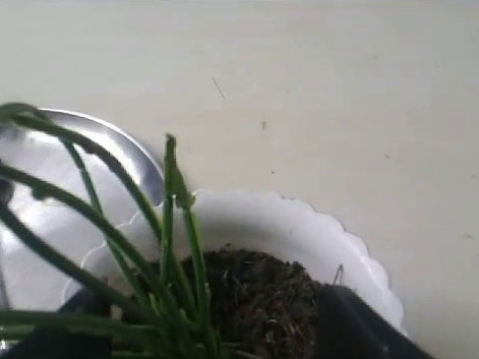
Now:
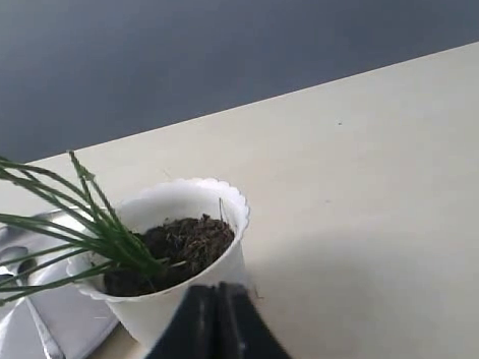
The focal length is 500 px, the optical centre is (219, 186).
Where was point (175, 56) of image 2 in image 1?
out of view
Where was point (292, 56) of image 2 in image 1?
out of view
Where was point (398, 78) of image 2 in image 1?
out of view
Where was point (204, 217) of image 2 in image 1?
[296, 266]
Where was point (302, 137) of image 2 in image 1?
[431, 92]
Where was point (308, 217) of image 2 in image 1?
[432, 256]
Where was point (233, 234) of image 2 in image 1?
hidden
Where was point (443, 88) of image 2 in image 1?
out of view
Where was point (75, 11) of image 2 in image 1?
out of view
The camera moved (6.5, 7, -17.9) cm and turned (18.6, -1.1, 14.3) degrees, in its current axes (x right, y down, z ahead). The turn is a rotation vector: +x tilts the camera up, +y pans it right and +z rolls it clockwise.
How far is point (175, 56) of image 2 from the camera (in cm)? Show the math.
In image 1: out of view, so can't triangulate
Estimated depth ≈ 93.2 cm
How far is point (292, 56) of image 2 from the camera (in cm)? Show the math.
In image 1: out of view, so can't triangulate
Estimated depth ≈ 93.3 cm
